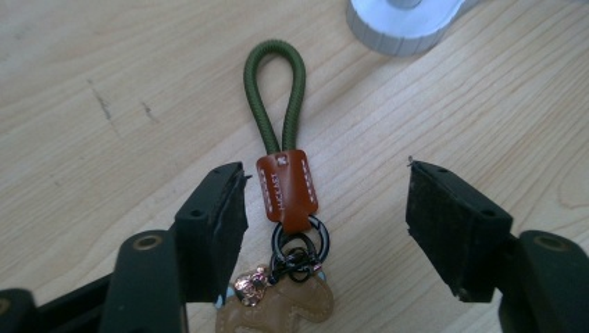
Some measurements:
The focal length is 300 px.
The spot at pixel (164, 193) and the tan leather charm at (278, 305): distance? Approx. 8.1 centimetres
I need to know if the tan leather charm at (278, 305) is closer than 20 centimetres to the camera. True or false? True
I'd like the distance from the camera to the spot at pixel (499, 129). Approx. 15.4 centimetres
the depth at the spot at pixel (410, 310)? Approx. 14.0 centimetres
